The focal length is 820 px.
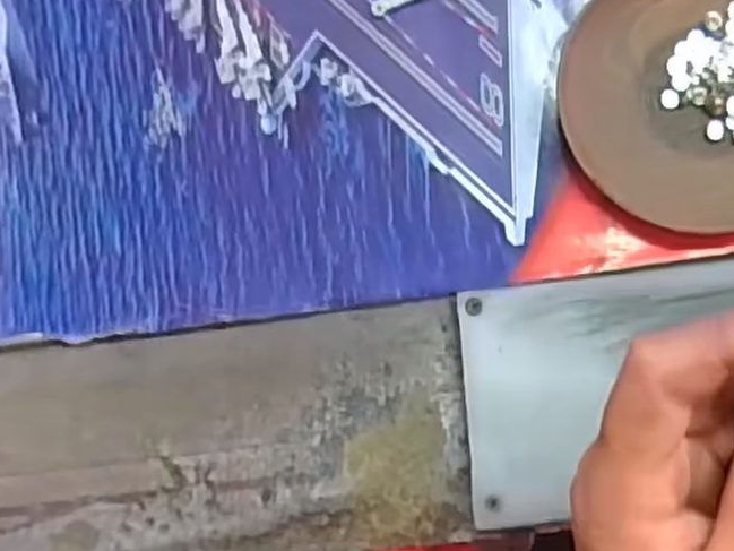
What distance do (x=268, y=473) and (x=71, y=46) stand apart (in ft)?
0.696

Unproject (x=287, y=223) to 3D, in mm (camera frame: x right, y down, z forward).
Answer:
(-33, -23, 366)

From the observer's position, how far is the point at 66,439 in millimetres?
384

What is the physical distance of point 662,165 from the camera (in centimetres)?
31.4

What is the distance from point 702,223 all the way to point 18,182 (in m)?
0.302

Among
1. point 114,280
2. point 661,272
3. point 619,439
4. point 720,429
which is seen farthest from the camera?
point 114,280

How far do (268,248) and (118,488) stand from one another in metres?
0.120

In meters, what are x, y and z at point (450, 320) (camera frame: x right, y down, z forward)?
(0.035, 0.019, 0.342)

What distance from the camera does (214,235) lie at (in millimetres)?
374

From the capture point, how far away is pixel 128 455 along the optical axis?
377mm

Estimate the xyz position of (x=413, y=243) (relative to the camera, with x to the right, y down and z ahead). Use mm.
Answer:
(20, -14, 349)

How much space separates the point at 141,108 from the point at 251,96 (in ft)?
0.168

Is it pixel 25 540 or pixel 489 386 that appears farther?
pixel 25 540

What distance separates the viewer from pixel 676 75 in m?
0.316

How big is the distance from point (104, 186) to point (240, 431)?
0.126m

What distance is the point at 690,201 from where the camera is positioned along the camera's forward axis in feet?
1.011

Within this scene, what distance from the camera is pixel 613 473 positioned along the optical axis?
201 mm

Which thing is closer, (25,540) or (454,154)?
(454,154)

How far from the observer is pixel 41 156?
0.400 m

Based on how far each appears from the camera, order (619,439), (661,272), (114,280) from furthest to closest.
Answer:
(114,280)
(661,272)
(619,439)

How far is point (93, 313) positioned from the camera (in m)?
0.384

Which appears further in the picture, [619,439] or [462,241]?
[462,241]

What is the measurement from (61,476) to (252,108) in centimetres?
17.8
